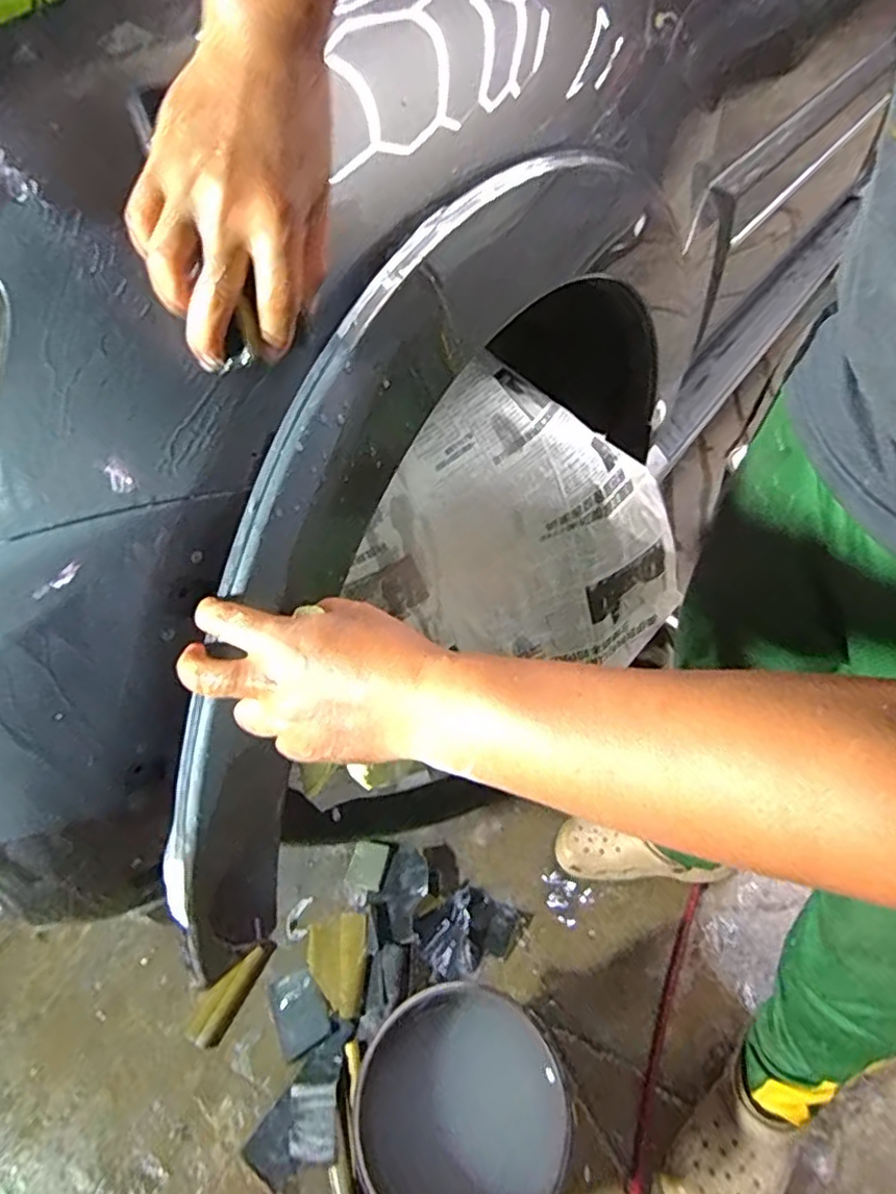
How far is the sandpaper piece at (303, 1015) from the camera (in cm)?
97.2
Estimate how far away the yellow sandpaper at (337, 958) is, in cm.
99.8
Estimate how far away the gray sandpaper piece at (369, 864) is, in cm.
110.8
